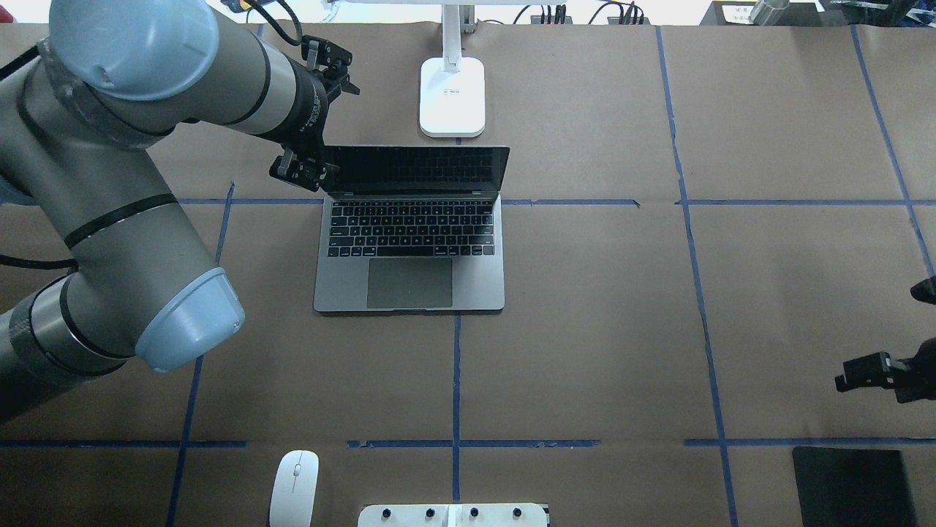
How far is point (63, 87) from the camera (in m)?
0.306
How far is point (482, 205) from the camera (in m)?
0.889
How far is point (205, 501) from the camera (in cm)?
72.6
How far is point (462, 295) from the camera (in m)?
0.826
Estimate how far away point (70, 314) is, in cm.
34.7
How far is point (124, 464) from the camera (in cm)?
73.8
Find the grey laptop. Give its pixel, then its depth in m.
(403, 227), 0.867 m
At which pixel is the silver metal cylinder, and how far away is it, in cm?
(765, 12), 107.7 cm
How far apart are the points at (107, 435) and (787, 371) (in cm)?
103.5
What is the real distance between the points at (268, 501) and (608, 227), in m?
0.676
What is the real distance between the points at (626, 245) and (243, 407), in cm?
66.3
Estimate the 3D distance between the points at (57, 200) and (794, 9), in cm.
134.5
